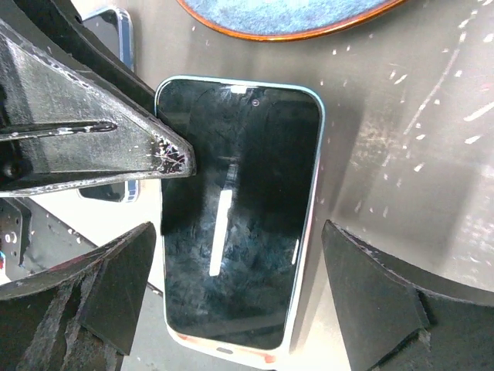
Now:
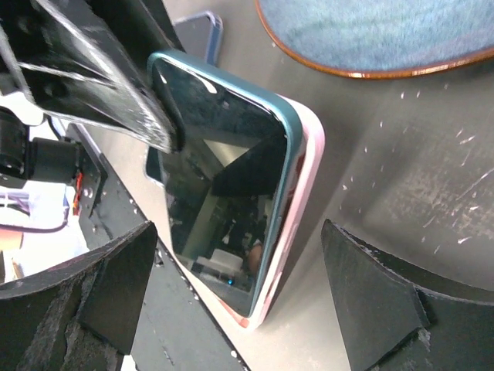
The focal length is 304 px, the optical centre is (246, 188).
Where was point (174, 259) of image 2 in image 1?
hidden
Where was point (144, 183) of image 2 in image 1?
[82, 206]
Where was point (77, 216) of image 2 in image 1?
[3, 269]
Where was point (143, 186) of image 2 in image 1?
[81, 210]
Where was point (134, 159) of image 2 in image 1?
hidden
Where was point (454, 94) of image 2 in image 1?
[379, 42]
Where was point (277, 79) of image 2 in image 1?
[206, 63]
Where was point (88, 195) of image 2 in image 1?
[11, 241]
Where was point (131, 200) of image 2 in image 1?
[70, 230]
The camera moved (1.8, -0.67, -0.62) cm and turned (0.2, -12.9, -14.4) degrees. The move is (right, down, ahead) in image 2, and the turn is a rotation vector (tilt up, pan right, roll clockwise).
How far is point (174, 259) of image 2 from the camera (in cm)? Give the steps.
Match in image 1: hidden, so can't triangulate
Depth by eye ≈ 26.7 cm
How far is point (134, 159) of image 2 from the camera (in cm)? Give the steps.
Match in image 1: hidden, so can't triangulate
Depth by eye ≈ 34.0 cm
